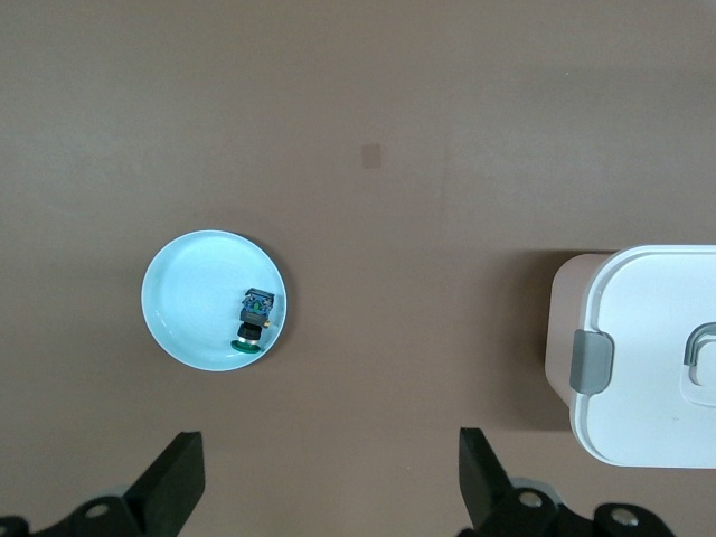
I need the width of the light blue plate. A rough figure will do.
Answer: 7 inches.
Guess how far the light blue plate is from the lens. A rough figure will do.
Answer: 22 inches.
